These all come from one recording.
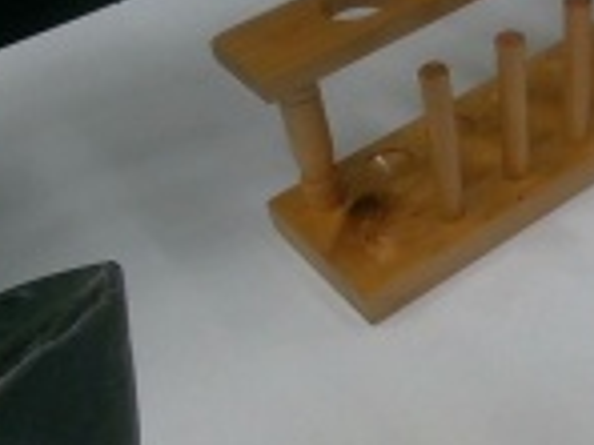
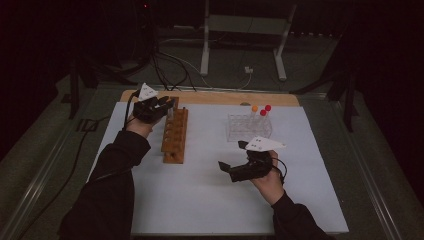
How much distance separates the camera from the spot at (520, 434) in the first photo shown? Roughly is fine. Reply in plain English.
About 10 in.
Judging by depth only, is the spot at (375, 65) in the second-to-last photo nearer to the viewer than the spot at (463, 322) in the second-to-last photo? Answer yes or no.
no
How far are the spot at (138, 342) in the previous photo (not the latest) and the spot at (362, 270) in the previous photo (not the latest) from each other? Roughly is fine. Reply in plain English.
Straight line: 3 in.
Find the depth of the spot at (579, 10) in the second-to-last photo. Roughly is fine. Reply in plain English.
Estimated at 11 in.
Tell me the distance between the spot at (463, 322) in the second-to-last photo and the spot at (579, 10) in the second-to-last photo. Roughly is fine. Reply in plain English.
Roughly 4 in in a straight line.
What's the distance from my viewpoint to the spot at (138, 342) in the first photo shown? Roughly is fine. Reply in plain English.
About 12 in from the camera.
